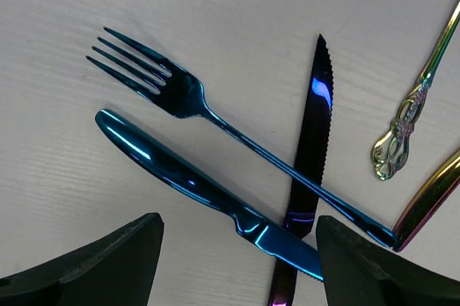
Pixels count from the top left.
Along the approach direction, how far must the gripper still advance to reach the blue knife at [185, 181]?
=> 0.042 m
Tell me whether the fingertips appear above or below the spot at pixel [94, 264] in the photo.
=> above
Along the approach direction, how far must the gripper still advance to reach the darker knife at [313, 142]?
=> 0.065 m
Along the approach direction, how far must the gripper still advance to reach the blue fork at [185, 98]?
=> 0.067 m
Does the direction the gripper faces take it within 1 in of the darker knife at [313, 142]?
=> no
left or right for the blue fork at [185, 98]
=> left
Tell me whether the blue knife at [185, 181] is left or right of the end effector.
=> left
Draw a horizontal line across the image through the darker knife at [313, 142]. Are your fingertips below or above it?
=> below
